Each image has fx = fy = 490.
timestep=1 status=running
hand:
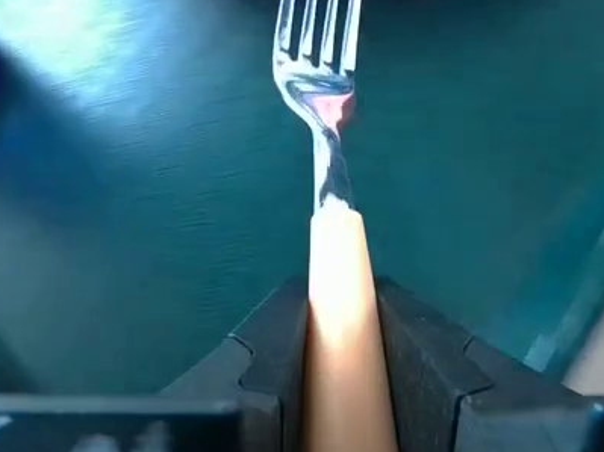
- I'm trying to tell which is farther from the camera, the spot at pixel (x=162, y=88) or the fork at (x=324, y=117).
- the spot at pixel (x=162, y=88)
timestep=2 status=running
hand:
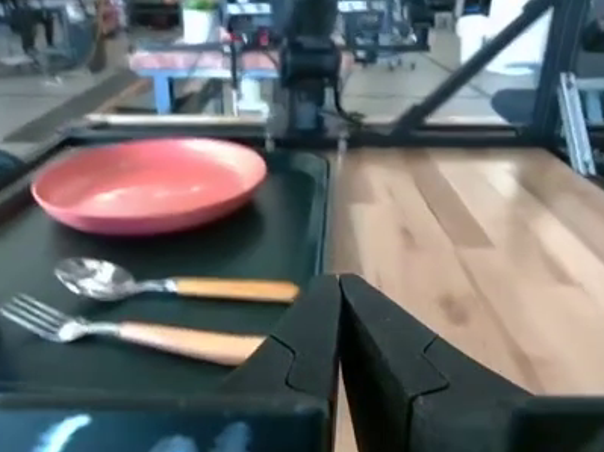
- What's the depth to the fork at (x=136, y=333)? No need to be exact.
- 0.34 meters
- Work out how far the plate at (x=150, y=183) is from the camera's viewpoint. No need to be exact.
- 0.61 meters
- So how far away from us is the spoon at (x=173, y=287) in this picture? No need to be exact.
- 0.40 meters
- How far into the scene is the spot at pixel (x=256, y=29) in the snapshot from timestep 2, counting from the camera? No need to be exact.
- 0.56 meters
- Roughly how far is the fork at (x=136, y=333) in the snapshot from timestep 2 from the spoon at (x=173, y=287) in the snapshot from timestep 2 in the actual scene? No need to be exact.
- 0.07 meters
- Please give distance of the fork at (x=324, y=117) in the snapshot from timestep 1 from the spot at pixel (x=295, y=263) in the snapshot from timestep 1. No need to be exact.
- 0.05 meters
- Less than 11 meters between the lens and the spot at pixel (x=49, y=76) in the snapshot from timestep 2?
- yes
